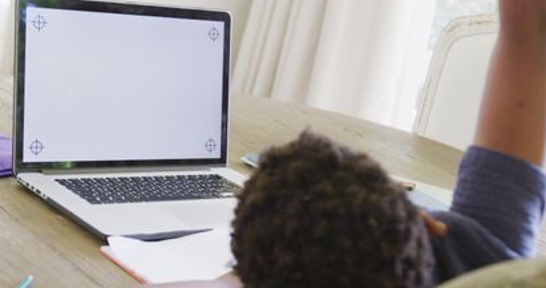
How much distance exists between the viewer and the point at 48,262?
1.01m

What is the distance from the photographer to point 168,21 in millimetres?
1394

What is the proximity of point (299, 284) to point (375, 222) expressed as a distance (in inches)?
2.3

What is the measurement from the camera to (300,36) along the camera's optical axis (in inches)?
139

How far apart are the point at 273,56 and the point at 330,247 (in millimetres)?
3099

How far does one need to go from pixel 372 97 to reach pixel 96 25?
2.13 meters

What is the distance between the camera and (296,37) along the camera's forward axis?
353 cm

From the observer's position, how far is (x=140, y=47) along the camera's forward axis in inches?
53.7

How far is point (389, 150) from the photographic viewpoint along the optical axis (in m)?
1.77

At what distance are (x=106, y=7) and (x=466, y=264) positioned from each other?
833mm

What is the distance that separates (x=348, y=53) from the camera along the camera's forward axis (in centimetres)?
344

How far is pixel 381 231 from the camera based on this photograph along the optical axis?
558mm

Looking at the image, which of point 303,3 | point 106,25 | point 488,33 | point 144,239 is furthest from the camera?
point 303,3

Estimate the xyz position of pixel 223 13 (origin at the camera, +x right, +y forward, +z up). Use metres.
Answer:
(-0.07, 1.43, 0.19)

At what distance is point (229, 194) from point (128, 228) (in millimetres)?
222

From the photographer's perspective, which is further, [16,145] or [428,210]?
[16,145]

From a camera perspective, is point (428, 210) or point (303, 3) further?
point (303, 3)

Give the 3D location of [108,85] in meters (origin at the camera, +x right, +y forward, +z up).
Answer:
(-0.22, 1.33, 0.08)

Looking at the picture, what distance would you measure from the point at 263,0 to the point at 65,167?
246 cm

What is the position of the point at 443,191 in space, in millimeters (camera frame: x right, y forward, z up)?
(254, 1484, -72)

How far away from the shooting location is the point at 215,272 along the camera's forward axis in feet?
3.36

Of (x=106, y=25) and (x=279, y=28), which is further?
(x=279, y=28)

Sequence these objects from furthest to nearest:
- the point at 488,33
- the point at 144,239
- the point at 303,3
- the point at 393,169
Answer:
the point at 303,3 → the point at 488,33 → the point at 393,169 → the point at 144,239
